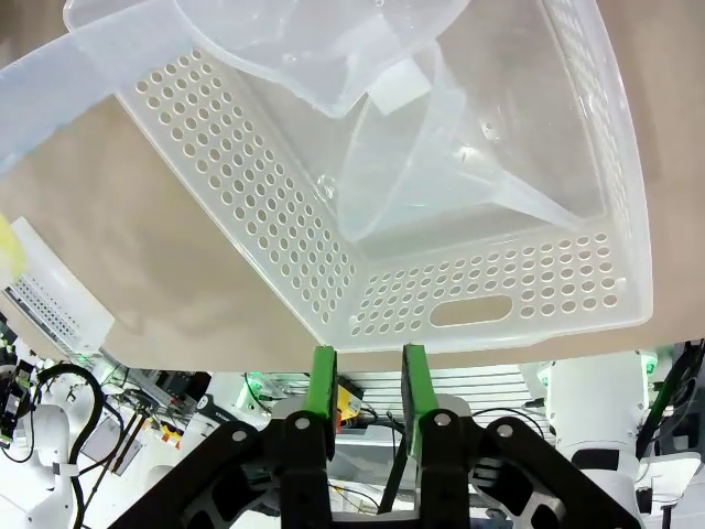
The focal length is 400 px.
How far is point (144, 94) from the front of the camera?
0.606ft

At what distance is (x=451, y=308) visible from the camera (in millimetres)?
247

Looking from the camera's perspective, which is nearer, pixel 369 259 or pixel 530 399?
pixel 369 259

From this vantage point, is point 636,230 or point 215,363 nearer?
point 636,230

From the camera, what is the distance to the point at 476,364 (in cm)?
36.8

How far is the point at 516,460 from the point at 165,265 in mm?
444

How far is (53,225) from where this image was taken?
19.15 inches

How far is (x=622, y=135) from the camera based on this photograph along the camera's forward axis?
0.397 ft

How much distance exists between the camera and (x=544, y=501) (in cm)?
7.5

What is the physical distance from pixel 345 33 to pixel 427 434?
0.669ft

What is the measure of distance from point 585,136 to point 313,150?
0.571 feet

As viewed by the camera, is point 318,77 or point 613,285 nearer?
point 613,285

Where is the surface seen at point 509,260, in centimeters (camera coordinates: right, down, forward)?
(10.0, -0.6, 24.6)

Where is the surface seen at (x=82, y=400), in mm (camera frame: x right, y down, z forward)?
(-1428, 680, 1654)

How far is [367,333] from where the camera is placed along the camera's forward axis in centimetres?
27.3

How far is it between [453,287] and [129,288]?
0.480 m

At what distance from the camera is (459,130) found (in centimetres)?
21.8
